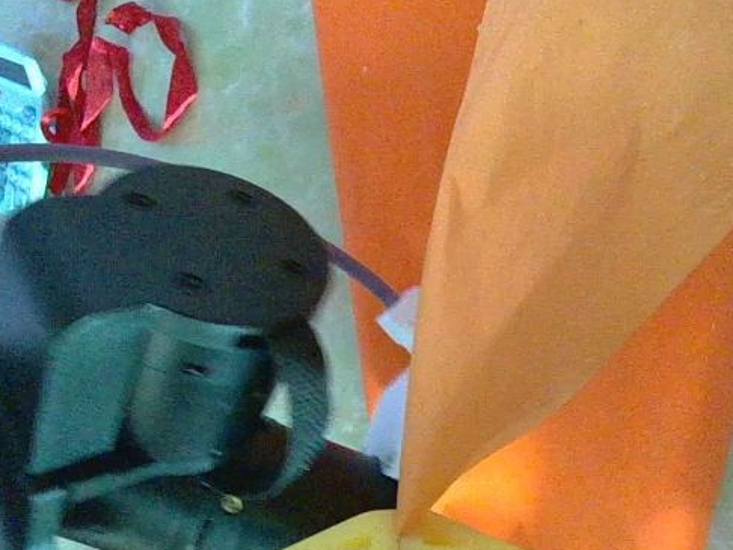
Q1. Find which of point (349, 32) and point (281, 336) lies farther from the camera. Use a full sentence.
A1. Checking point (349, 32) against point (281, 336), the farther from the camera turns out to be point (349, 32).

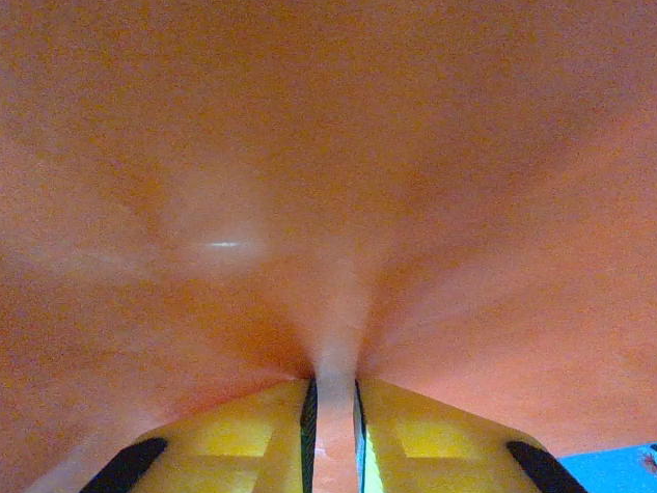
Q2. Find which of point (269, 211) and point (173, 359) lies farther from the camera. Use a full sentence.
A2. Checking point (269, 211) against point (173, 359), the farther from the camera turns out to be point (173, 359).

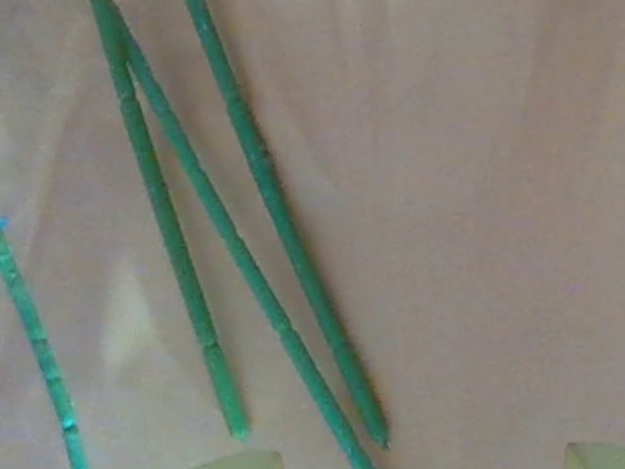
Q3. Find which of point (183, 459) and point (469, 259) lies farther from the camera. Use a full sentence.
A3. Checking point (183, 459) against point (469, 259), the farther from the camera turns out to be point (183, 459).

